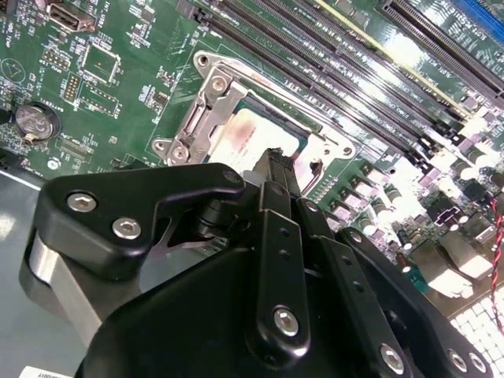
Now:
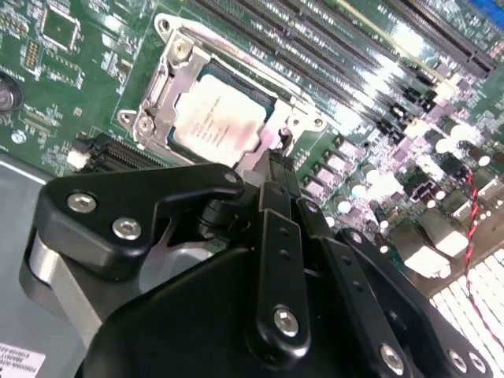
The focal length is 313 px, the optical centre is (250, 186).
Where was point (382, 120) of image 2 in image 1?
[409, 150]
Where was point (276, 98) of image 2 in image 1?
[310, 131]
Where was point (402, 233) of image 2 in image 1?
[424, 253]
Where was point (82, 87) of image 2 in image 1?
[118, 117]
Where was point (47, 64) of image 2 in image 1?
[86, 95]
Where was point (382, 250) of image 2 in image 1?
[404, 270]
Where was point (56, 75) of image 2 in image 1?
[94, 106]
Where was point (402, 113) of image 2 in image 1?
[430, 144]
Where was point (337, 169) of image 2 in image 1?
[364, 195]
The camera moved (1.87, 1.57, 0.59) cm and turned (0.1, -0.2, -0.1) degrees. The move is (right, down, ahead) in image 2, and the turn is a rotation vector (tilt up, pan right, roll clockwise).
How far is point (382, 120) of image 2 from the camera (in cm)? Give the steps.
Same point in image 1: (409, 150)
Lens distortion: small
With the camera's turn undone = (409, 150) rotated by (-0.1, 0.2, 0.1) degrees = (410, 151)
Shift in y = 151 - 120 = 31 px
Pixels from centre = 151 - 186 = -35 px
Depth = (focal length * move down - pixels from centre * move ahead) / shift = (313 * 1.57 - (-35) * 0.59) / 31 = (491.41 - (-20.65)) / 31 = 512.06 / 31 = 16.5 cm
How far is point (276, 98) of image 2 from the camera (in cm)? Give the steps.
Same point in image 1: (310, 131)
Lens distortion: small
With the camera's turn undone = (310, 131) rotated by (-0.1, 0.2, 0.1) degrees = (311, 132)
Shift in x = 311 - 276 = 35 px
Pixels from centre = 311 - 250 = 61 px
Depth = (focal length * move right - pixels from centre * move ahead) / shift = (313 * 1.87 - 61 * 0.59) / 35 = (585.31 - 35.99) / 35 = 549.32 / 35 = 15.7 cm
